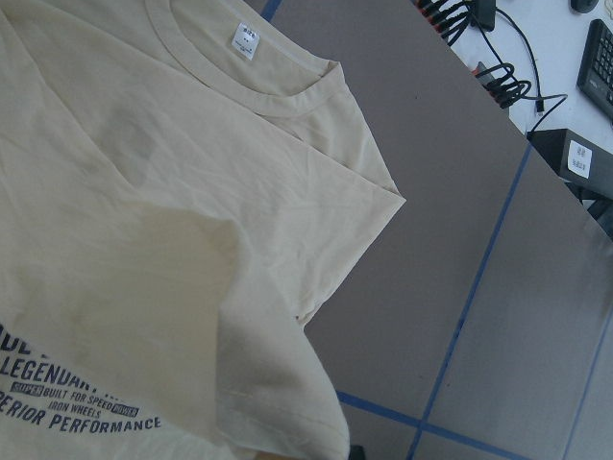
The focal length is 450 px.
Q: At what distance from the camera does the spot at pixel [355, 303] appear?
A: The spot at pixel [355, 303] sits 47.0 centimetres from the camera.
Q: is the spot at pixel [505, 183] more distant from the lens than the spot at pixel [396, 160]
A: Yes
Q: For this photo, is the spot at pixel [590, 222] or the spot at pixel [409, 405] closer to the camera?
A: Between the spot at pixel [590, 222] and the spot at pixel [409, 405], the one closer to the camera is the spot at pixel [409, 405].
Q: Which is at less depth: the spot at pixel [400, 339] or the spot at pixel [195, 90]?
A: In the depth comparison of the spot at pixel [400, 339] and the spot at pixel [195, 90], the closer one is the spot at pixel [195, 90].
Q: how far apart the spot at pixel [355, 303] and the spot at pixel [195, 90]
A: As the crow flies, the spot at pixel [355, 303] to the spot at pixel [195, 90] is 26.1 centimetres.
